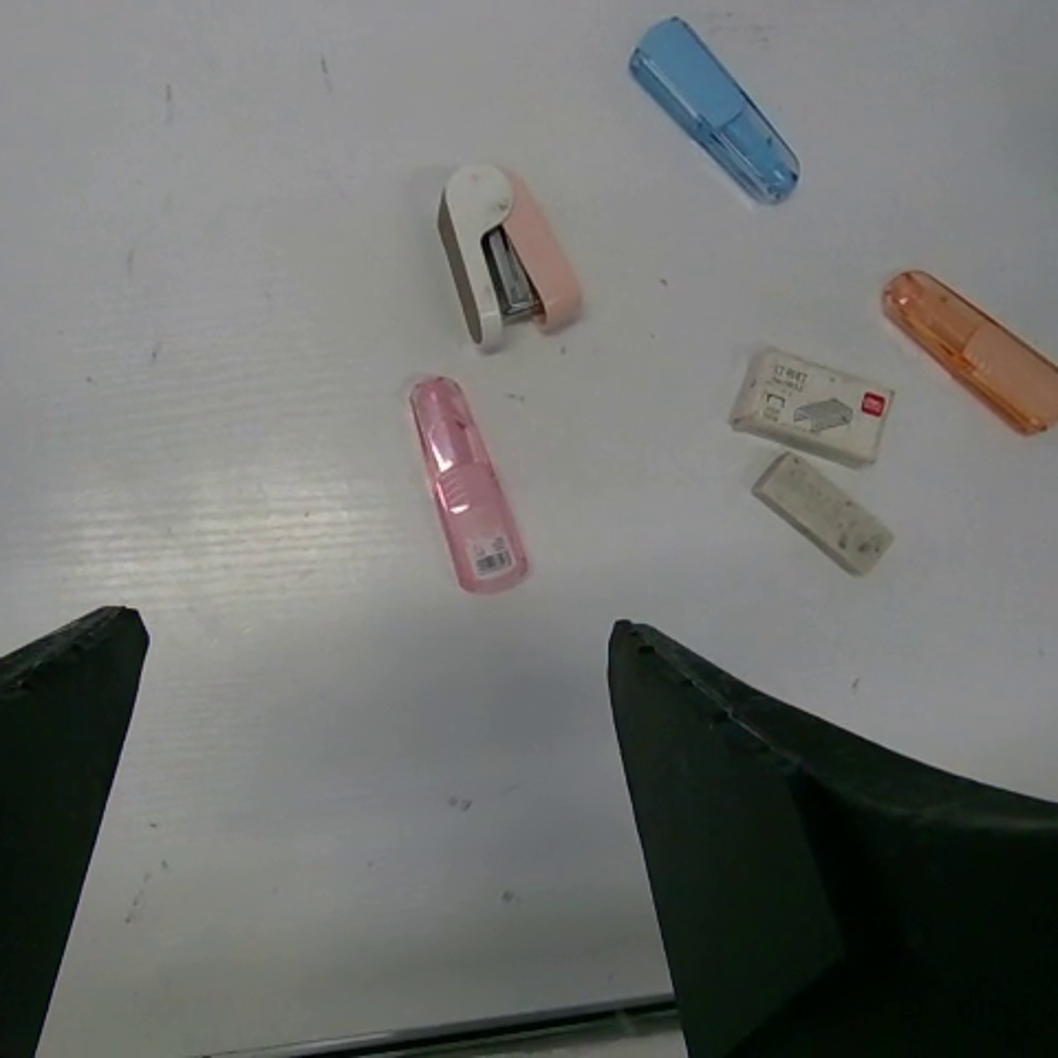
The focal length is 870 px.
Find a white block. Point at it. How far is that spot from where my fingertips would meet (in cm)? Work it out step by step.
Where the fingertips would meet: pixel (370, 634), depth ≈ 14.9 cm
White block: pixel (794, 490), depth ≈ 33.7 cm
Ahead = object depth - fingertip depth = 33.7 - 14.9 = 18.8 cm
Right of the fingertips ≈ 15.8 cm
Down from the fingertips ≈ -3.5 cm
Straight-line distance = √(ahead² + right² + down²) = √(18.8² + 15.8² + (-3.5)²) = 24.8 cm
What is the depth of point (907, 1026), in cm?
6.6
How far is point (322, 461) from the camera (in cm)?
33.9
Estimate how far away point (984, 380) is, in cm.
34.1
